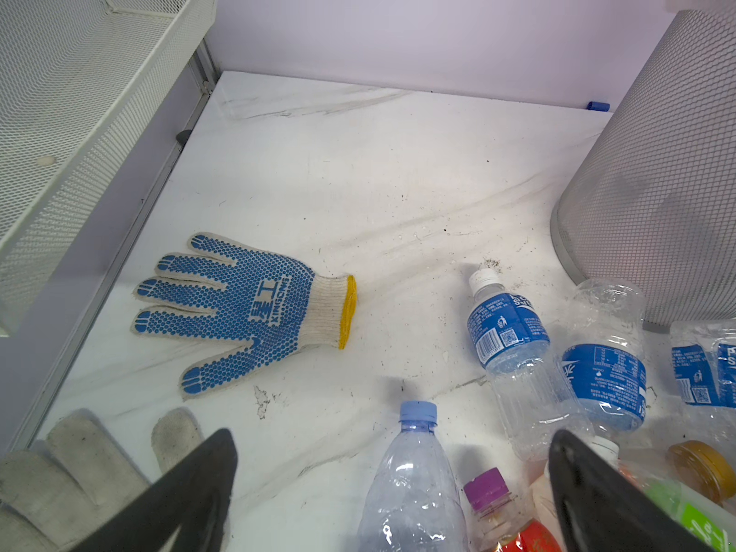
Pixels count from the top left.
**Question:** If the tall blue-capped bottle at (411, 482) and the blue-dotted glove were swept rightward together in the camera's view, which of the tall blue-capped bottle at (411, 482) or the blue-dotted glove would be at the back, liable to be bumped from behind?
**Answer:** The blue-dotted glove.

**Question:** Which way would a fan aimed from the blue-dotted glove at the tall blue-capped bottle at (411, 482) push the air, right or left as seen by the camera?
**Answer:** Right.

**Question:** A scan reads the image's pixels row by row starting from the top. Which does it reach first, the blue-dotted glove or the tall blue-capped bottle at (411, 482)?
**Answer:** The blue-dotted glove.

